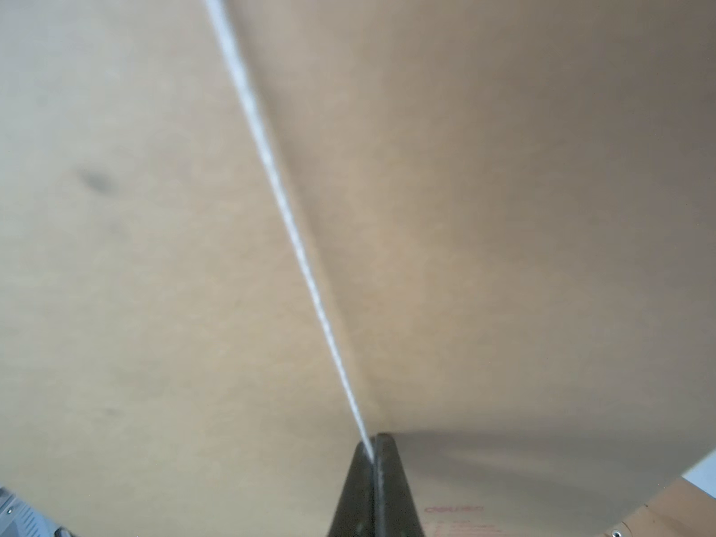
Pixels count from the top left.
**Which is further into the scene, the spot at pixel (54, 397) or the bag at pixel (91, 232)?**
The spot at pixel (54, 397).

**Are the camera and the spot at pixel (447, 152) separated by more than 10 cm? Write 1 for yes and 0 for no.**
0

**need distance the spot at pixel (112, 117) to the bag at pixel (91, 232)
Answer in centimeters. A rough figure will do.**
Approximately 2 cm.

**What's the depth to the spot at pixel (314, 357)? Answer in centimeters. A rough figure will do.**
Approximately 7 cm.

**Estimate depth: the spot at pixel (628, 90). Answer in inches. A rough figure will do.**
Approximately 2 in.

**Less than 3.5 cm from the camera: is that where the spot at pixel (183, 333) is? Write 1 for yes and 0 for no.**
0

